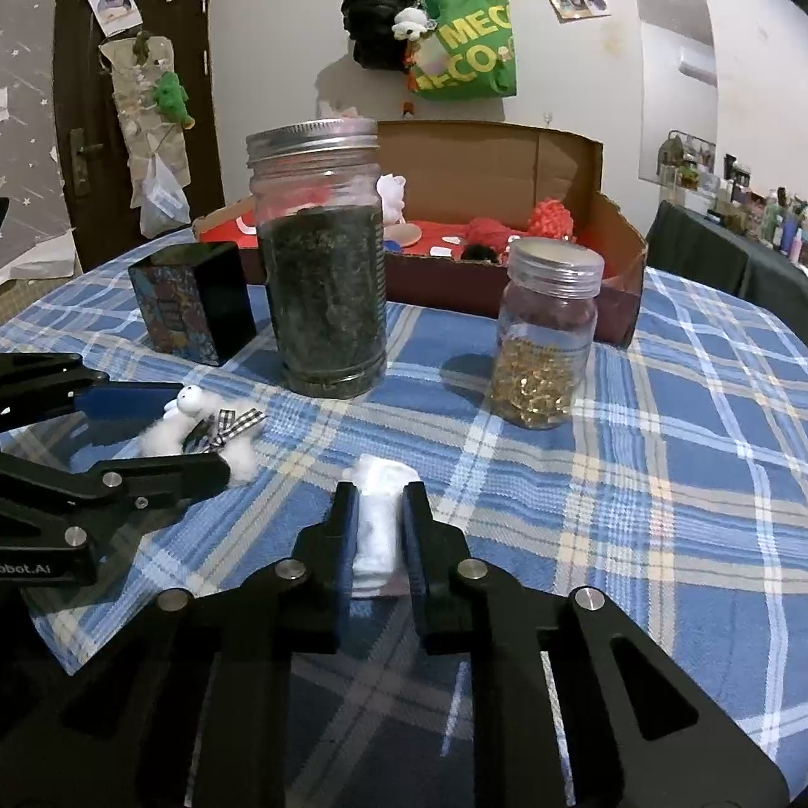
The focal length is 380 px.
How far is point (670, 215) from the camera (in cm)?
82.7
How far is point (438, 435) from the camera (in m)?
0.16
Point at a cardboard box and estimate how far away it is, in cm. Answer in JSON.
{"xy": [465, 169], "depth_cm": 40.5}
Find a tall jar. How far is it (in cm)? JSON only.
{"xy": [316, 172], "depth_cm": 12.4}
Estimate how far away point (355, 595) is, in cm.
10.6
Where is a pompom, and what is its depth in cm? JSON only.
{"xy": [551, 220], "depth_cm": 32.6}
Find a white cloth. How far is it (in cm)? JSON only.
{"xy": [378, 565], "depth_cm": 10.4}
